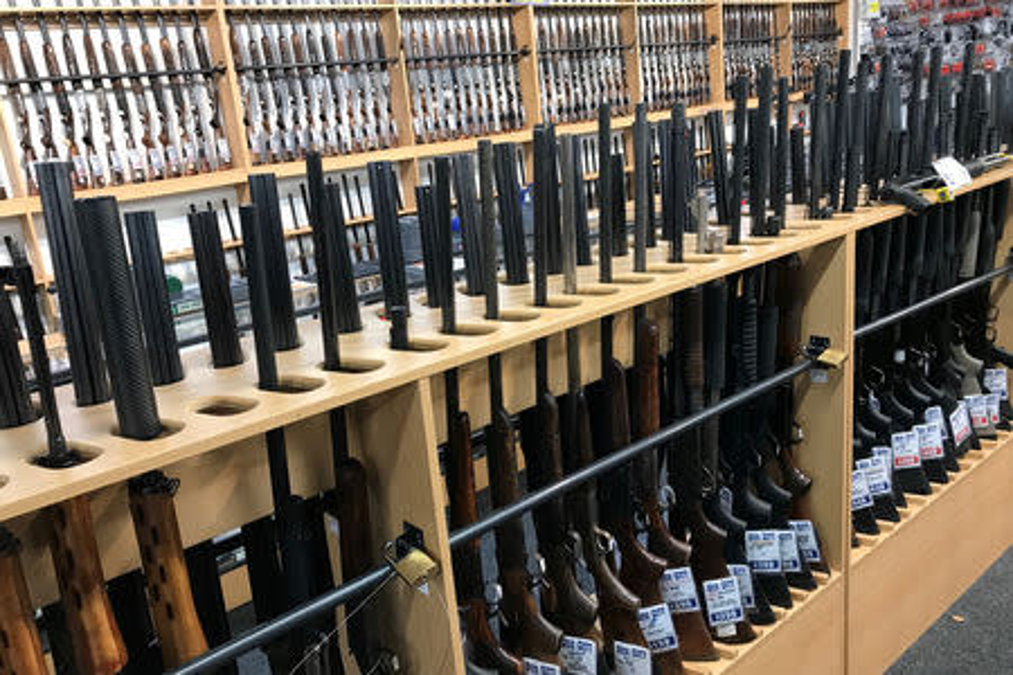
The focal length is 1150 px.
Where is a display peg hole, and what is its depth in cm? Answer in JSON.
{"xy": [223, 406], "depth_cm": 118.2}
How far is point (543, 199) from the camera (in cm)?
144.6
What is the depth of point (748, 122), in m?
1.716
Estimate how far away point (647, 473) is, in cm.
166.5
